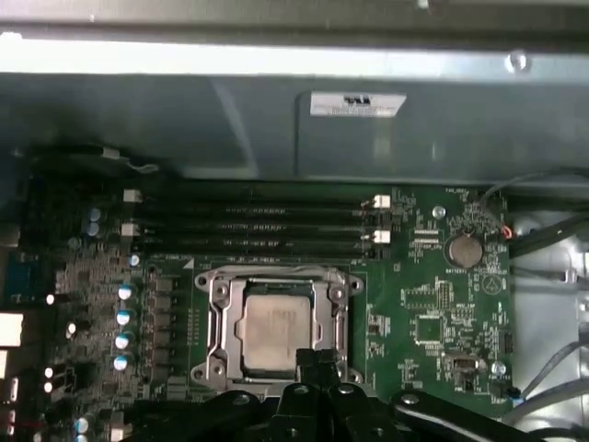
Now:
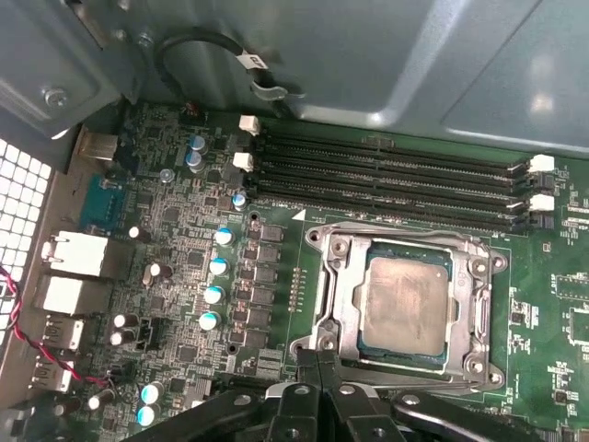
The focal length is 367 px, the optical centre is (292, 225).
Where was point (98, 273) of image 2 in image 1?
[18, 343]
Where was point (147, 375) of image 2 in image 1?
[81, 408]
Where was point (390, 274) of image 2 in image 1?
[263, 308]
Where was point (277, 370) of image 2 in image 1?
[183, 392]
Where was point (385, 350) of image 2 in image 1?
[262, 369]
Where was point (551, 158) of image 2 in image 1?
[388, 197]
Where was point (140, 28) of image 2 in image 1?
[10, 148]
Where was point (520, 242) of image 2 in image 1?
[375, 265]
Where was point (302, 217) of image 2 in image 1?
[191, 266]
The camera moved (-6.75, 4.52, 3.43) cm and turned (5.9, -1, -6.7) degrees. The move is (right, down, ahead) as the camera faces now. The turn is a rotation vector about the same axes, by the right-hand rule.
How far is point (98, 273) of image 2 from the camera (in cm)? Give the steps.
Same point in image 1: (18, 343)
Lens distortion: small
With the camera's turn undone = (18, 343) rotated by (-5.9, 1, 6.7) degrees = (4, 351)
Shift in x = 4 - 98 = -94 px
Pixels from centre = 4 - 292 = -288 px
Depth = (focal length * move right - pixels from centre * move ahead) / shift = (367 * (-6.75) - (-288) * 3.43) / (-94) = (-2477.25 - (-987.84)) / (-94) = -1489.41 / (-94) = 15.8 cm
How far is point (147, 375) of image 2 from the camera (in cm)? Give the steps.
Same point in image 1: (81, 408)
Lens distortion: small
With the camera's turn undone = (81, 408) rotated by (-5.9, 1, 6.7) degrees = (55, 428)
Shift in x = 55 - 147 = -92 px
Pixels from centre = 55 - 292 = -237 px
Depth = (focal length * move right - pixels from centre * move ahead) / shift = (367 * (-6.75) - (-237) * 3.43) / (-92) = (-2477.25 - (-812.91)) / (-92) = -1664.34 / (-92) = 18.1 cm
